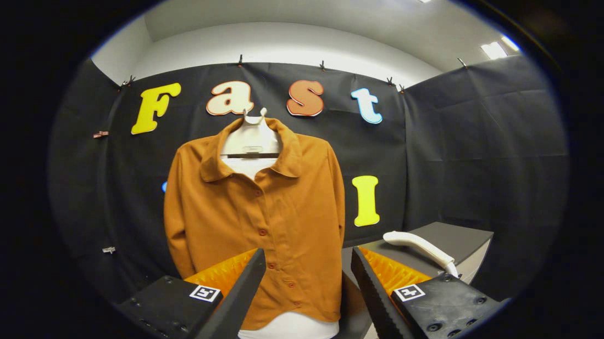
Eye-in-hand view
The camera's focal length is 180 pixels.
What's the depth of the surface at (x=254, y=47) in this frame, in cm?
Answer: 89 centimetres.
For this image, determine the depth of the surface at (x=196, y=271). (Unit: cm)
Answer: 29 centimetres.
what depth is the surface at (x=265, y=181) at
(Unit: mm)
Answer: 371 millimetres.
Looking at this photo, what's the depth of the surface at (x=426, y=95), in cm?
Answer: 101 centimetres.
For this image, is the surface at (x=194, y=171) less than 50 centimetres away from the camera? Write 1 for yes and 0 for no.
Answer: 1
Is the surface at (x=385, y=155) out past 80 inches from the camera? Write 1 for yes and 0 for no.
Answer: 0
